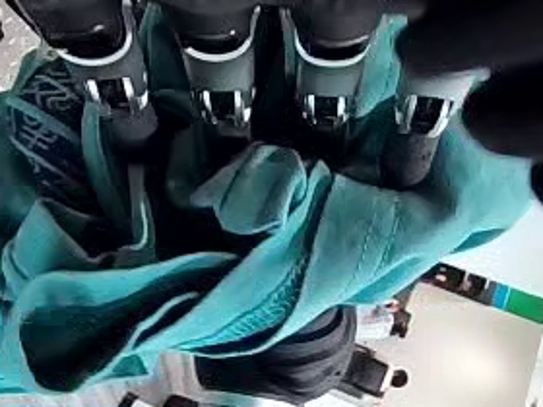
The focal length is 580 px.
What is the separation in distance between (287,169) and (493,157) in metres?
0.058

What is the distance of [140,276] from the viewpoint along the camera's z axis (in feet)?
0.421

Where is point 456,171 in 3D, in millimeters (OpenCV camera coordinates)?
(48, -8, 151)

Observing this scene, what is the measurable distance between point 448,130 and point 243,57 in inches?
2.40

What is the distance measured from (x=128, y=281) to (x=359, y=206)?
0.055 meters

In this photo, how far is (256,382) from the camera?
0.237 metres

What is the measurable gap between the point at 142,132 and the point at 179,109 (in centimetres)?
1.2

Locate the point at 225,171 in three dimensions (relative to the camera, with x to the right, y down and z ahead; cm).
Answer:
(-1.0, -0.7, 13.3)

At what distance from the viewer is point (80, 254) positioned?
134 mm

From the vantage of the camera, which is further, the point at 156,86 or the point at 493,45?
the point at 156,86

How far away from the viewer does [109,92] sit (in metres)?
0.126

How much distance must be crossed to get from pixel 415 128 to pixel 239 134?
42mm

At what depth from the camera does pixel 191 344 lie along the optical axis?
0.464ft

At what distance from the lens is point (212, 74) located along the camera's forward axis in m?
0.128

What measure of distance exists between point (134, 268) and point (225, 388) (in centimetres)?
13.4

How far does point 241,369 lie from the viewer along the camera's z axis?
0.239 metres

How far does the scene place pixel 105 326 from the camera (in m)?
0.134

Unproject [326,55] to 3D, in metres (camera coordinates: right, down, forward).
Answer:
(0.012, -0.030, 0.124)

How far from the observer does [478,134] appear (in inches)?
2.45

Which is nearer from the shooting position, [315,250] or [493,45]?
[493,45]
